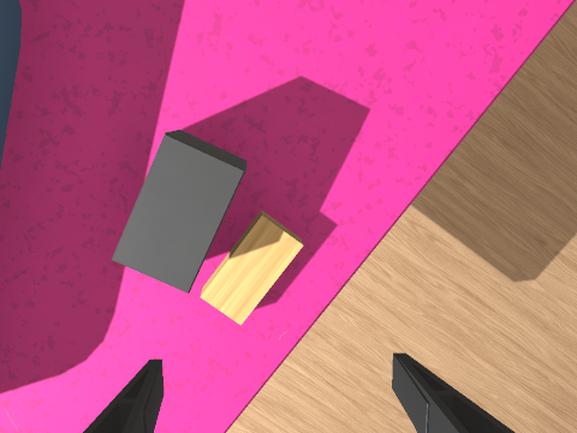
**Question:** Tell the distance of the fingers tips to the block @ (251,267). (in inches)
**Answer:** approx. 5 inches

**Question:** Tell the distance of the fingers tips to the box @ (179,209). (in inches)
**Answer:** approx. 4 inches

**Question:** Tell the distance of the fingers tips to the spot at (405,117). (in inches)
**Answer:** approx. 7 inches

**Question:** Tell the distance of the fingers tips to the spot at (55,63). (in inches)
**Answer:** approx. 8 inches

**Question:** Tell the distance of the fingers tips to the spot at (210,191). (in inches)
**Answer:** approx. 4 inches

